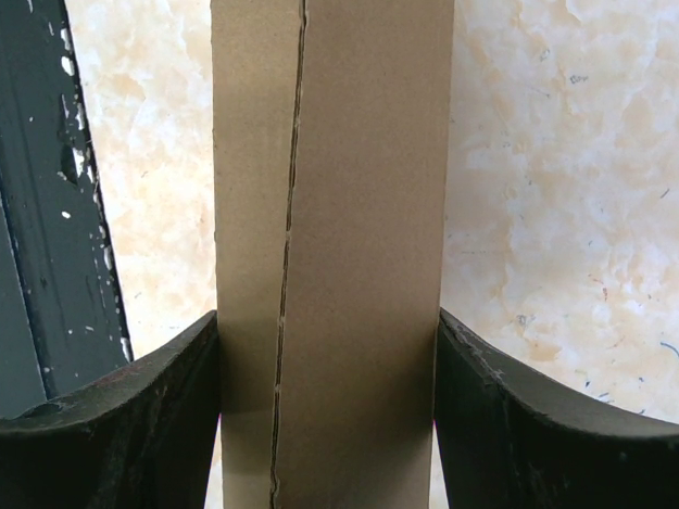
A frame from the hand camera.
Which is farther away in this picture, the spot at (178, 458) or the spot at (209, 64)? spot at (209, 64)
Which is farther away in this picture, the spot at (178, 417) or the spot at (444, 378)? spot at (444, 378)
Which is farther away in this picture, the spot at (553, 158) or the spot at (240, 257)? spot at (553, 158)
